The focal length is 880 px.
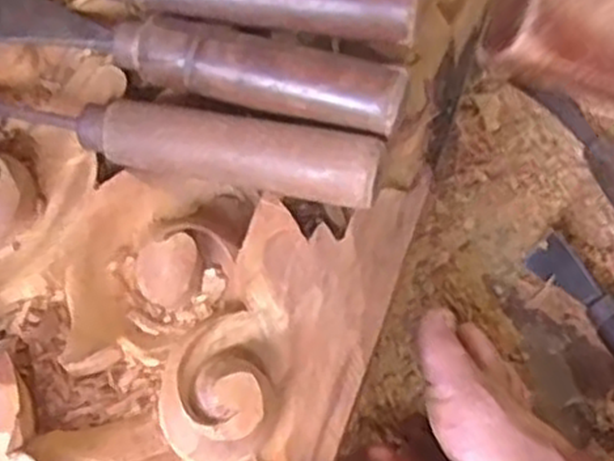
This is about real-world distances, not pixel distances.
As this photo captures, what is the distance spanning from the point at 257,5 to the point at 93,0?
0.248ft

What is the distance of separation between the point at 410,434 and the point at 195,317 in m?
0.20

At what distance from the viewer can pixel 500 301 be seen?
0.55 metres

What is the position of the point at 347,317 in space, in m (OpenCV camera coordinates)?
(0.017, 0.037, 0.365)

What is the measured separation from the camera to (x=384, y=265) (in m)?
0.39

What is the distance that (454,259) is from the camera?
0.56 m

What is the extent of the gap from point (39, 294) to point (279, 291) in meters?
0.10

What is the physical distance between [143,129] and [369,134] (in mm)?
90

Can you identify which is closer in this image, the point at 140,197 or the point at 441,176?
the point at 140,197

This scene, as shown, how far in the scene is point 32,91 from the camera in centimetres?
40.5

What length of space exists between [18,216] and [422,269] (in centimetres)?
27.2

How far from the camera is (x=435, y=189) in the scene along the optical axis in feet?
1.89

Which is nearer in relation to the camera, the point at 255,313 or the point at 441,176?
the point at 255,313

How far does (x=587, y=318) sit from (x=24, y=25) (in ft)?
1.18

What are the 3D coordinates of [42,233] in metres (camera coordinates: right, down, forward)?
(-0.108, 0.002, 0.361)

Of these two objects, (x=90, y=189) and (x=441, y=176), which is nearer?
(x=90, y=189)

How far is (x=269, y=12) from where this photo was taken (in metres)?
0.37

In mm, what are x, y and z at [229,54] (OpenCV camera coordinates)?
(-31, -69, 360)

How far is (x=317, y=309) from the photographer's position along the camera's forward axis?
357 mm

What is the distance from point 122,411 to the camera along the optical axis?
0.34m

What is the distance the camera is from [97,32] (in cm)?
38.0
